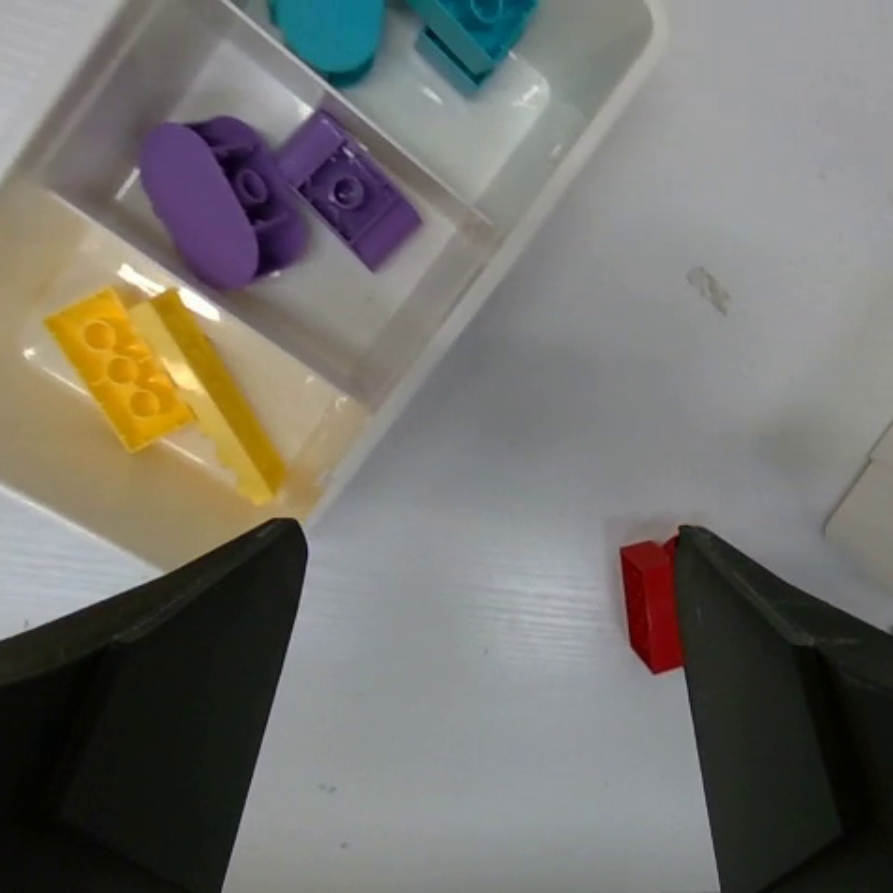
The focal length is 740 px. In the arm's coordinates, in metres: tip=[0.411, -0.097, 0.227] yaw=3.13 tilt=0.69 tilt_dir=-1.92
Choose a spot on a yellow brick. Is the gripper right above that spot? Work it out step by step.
Yellow brick: at (119, 370)
Going straight down, the gripper lands at: (379, 388)
Gap right in the image ≈ -0.108 m
Gap up in the image ≈ 0.015 m
Image right, in the arm's axes = (cos(yaw), sin(yaw)) = (cos(3.13), sin(3.13)) = (-1.000, 0.012)
Image up, in the arm's axes = (-sin(yaw), cos(yaw)) = (-0.012, -1.000)
Move = gap right · image right + gap up · image up = -0.108 · (-1.000, 0.012) + 0.015 · (-0.012, -1.000) = (0.108, -0.016) m
Goal = tip + move = (0.411, -0.097) + (0.108, -0.016) = (0.519, -0.113) m
Distance to move = √(0.108² + (-0.016)²) = 0.109 m
Lined up (within 0.02 m)? 0.109 ≥ 0.02, so no
